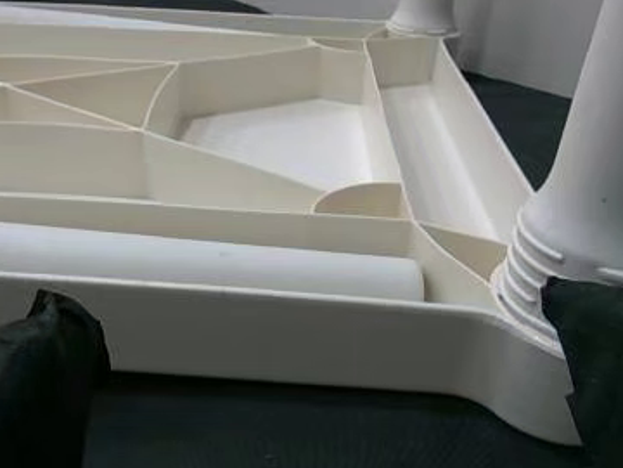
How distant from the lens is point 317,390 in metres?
0.229

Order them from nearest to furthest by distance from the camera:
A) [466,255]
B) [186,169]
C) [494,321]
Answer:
[494,321] → [466,255] → [186,169]

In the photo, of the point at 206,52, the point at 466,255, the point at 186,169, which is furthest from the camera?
the point at 206,52

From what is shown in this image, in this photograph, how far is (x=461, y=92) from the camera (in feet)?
1.294

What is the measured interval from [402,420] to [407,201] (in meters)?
0.081

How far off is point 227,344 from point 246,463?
0.037m

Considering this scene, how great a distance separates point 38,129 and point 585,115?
234 millimetres

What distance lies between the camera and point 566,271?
19.1 centimetres

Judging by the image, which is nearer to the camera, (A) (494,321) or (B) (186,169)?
(A) (494,321)

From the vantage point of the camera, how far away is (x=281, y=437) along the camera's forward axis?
0.211 meters

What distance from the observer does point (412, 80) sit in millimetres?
477

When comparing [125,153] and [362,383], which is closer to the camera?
[362,383]

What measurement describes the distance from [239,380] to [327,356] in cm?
3.2

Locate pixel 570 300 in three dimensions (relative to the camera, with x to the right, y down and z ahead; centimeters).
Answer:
(3.6, 0.9, 10.0)

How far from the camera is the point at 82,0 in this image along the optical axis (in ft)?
2.190

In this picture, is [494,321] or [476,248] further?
[476,248]

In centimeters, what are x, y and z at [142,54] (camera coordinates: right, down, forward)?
(-10.8, -11.5, 45.1)

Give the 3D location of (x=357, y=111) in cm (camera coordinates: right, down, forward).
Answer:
(2.7, -7.4, 43.4)

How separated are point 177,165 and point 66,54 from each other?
0.196 meters

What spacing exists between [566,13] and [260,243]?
343 millimetres

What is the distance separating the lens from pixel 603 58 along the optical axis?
0.174 meters

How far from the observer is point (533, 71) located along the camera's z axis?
518 mm

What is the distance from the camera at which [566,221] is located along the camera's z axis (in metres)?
0.191
